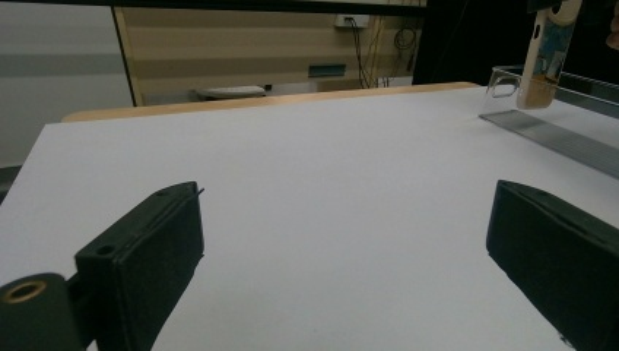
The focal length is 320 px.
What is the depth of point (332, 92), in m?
0.587
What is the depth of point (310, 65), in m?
1.591
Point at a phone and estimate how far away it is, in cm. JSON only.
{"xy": [555, 21], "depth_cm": 38.9}
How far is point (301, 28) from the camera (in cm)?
147.4
